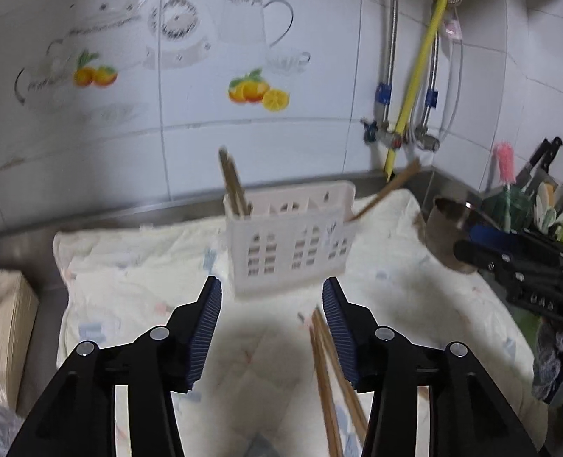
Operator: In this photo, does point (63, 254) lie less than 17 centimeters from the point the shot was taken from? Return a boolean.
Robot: false
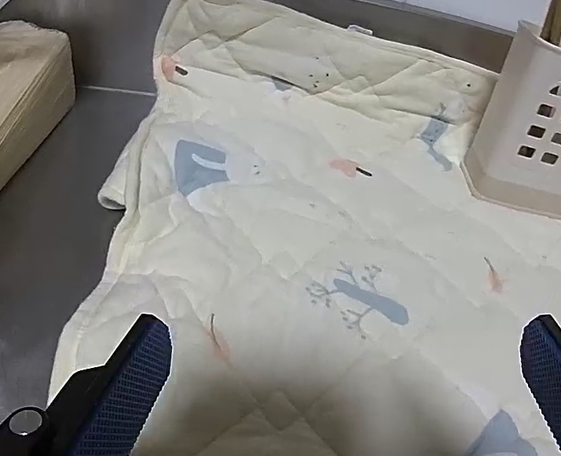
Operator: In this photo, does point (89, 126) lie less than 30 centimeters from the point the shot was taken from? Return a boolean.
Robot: false
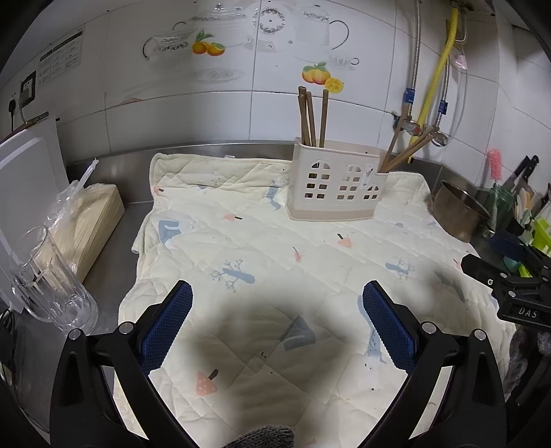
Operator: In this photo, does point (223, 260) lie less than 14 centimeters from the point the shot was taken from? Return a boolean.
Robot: false
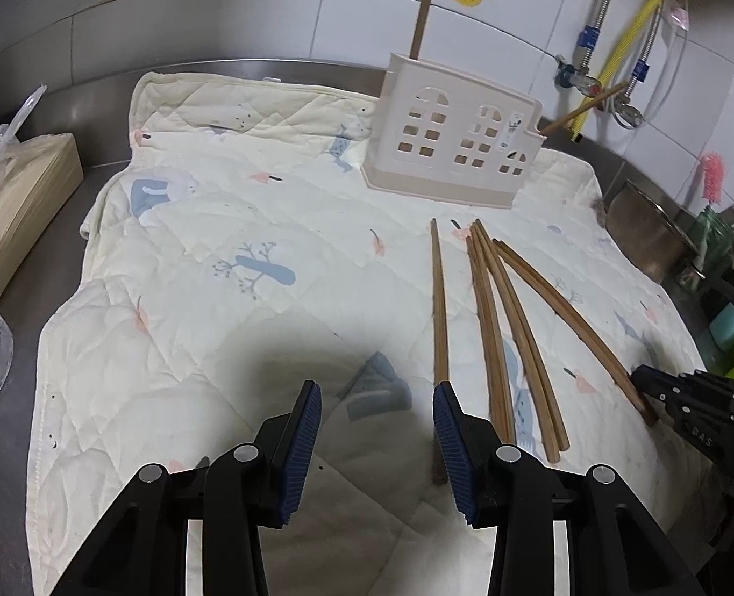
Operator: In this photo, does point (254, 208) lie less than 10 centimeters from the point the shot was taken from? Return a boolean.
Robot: false
